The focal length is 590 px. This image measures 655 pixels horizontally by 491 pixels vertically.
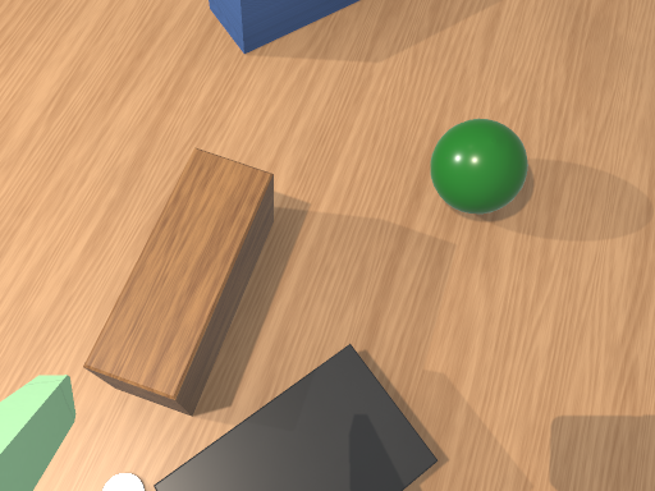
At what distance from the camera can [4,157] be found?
36.5 centimetres

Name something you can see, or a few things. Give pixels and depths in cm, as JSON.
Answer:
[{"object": "ball", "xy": [479, 166], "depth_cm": 32.8}, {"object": "box", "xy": [315, 440], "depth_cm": 28.5}, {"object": "block", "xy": [187, 284], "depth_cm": 28.0}]

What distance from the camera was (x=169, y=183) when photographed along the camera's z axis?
36.7 centimetres

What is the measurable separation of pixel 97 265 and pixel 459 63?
0.917 feet

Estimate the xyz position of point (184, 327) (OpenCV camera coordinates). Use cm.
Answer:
(-6.6, 3.8, 27.2)

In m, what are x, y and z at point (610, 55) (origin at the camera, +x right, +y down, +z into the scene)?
(0.209, -0.140, 0.436)

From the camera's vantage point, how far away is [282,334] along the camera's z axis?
13.21 inches

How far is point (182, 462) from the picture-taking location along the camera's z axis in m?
0.305

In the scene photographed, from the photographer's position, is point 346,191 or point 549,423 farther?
point 346,191

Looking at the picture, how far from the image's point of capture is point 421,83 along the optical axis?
41.3cm

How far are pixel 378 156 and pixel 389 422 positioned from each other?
17.4 centimetres

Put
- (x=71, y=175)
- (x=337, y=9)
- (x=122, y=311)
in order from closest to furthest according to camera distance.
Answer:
(x=122, y=311) → (x=71, y=175) → (x=337, y=9)

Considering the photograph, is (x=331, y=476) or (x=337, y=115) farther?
(x=337, y=115)

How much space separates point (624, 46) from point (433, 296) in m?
0.255

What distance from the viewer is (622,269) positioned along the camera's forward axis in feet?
1.209

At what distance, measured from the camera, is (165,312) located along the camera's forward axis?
274 mm

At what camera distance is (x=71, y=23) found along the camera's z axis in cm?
40.9

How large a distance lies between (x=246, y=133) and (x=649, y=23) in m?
0.321
